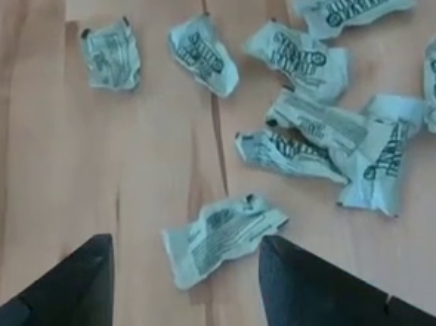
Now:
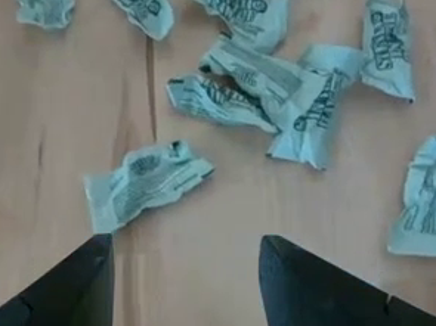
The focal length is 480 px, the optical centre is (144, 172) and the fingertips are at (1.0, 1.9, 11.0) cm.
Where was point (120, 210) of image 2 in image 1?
[200, 263]
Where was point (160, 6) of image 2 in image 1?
[223, 64]
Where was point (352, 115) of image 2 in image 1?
[421, 163]
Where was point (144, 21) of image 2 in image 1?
[208, 79]
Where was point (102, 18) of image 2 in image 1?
[168, 78]
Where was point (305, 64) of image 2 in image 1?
[368, 113]
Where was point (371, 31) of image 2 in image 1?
[433, 79]
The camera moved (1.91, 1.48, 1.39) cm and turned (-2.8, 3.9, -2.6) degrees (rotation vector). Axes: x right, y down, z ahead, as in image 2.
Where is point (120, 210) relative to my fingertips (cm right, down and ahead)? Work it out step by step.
Same point in image 1: (200, 263)
Lens distortion: small
Corrected for the turn = (200, 263) rotated by (2.8, -3.9, 2.6) degrees = (163, 240)
Disparity in x = 163 - 120 = 43 px
Pixels from centre = 163 - 144 = 19 px
Depth = (focal length * move right - pixels from centre * move ahead) / disparity = (480 * 1.91 - 19 * 1.39) / 43 = (916.8 - 26.41) / 43 = 890.39 / 43 = 20.7 cm
Right of the camera = (x - centre x) * depth / focal length = (120 - 144) * 20.7 / 480 = -1.0 cm
Down from the camera = (y - centre y) * depth / focal length = (210 - 172) * 20.7 / 480 = 1.6 cm
Offset = (right, down, depth) - fingertips = (-1.0, 1.6, 20.7) - (1.0, 1.9, 11.0) = (-2.0, -0.3, 9.7) cm
Between the fingers? no
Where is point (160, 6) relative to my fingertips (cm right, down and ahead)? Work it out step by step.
Same point in image 1: (223, 64)
Lens distortion: small
Corrected for the turn = (223, 64) rotated by (2.8, -3.9, 2.6) degrees = (196, 43)
Disparity in y = 43 - 6 = 37 px
Pixels from centre = 43 - 172 = -129 px
Depth = (focal length * move down - pixels from centre * move ahead) / disparity = (480 * 1.48 - (-129) * 1.39) / 37 = (710.4 - (-179.31)) / 37 = 889.71 / 37 = 24.0 cm
Right of the camera = (x - centre x) * depth / focal length = (160 - 144) * 24.0 / 480 = 0.8 cm
Down from the camera = (y - centre y) * depth / focal length = (6 - 172) * 24.0 / 480 = -8.3 cm
Offset = (right, down, depth) - fingertips = (0.8, -8.3, 24.0) - (1.0, 1.9, 11.0) = (-0.2, -10.2, 13.0) cm
Between the fingers? no
